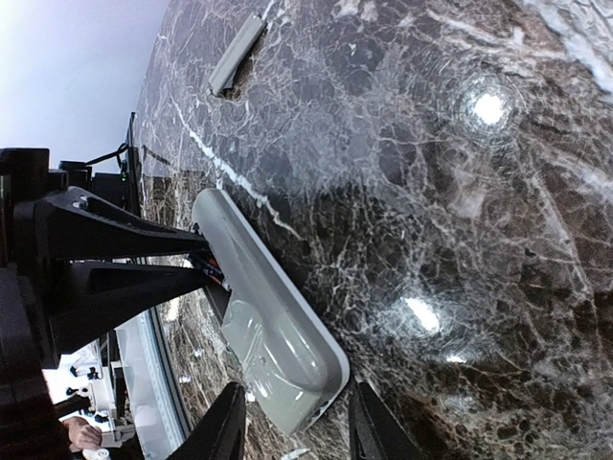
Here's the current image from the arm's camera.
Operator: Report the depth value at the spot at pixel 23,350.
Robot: Roughly 9.0 cm from the viewpoint.
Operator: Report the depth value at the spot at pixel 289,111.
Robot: Roughly 14.1 cm from the viewpoint.
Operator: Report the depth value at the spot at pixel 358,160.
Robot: Roughly 10.9 cm from the viewpoint.
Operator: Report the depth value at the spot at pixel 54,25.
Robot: Roughly 38.8 cm from the viewpoint.
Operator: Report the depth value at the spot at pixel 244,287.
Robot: Roughly 12.9 cm from the viewpoint.
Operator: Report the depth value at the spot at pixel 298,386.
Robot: Roughly 10.4 cm from the viewpoint.
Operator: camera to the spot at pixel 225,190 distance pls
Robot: Around 19.3 cm.
